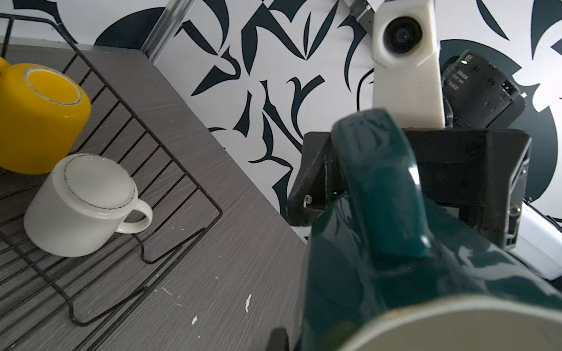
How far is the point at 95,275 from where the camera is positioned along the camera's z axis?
36.9 centimetres

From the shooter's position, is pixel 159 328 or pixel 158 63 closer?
pixel 159 328

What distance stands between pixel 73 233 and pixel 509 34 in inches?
30.91

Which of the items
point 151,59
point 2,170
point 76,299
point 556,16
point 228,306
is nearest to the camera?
point 76,299

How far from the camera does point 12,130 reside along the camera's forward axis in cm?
32.6

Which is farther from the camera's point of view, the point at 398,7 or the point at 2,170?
the point at 2,170

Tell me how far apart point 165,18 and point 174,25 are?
26 millimetres

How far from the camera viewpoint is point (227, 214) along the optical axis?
63.7cm

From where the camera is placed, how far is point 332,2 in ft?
2.124

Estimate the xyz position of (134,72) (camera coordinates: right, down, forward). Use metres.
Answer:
(-0.346, -0.228, 0.710)

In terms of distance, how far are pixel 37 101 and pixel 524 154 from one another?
0.427m

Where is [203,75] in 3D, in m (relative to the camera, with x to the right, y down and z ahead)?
(-0.204, -0.252, 0.792)

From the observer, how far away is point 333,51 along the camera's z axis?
2.217ft

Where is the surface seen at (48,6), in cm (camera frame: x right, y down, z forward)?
(-41.1, -28.0, 54.0)

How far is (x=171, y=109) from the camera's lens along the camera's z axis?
0.730 m

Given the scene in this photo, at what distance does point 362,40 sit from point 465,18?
204 mm

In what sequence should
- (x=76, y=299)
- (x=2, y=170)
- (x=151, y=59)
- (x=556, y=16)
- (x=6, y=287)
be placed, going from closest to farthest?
(x=6, y=287) < (x=76, y=299) < (x=2, y=170) < (x=556, y=16) < (x=151, y=59)

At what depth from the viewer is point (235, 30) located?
0.733 m

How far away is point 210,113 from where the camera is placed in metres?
0.817

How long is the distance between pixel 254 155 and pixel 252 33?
0.292 meters

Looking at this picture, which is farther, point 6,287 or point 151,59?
point 151,59

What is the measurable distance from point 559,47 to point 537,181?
0.260 m

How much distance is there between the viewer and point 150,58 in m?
0.806
